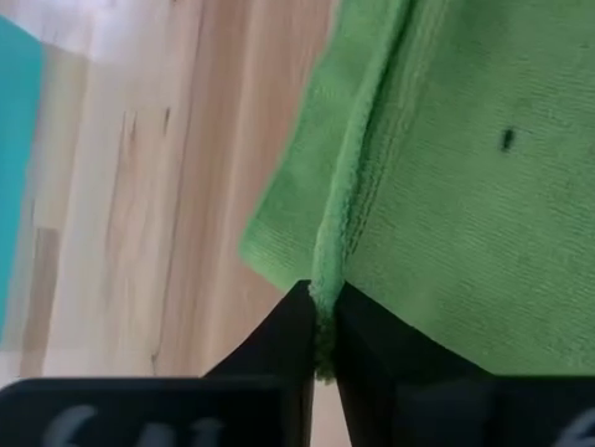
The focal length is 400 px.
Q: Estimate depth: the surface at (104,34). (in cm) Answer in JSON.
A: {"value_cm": 25.8}
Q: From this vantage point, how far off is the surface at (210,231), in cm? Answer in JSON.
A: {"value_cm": 20.3}
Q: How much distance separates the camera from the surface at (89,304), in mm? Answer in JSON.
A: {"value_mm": 241}
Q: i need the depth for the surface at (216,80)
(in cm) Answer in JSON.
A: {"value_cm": 21.1}
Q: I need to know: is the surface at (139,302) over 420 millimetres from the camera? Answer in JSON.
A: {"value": false}
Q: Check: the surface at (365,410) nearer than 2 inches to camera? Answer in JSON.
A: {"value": false}
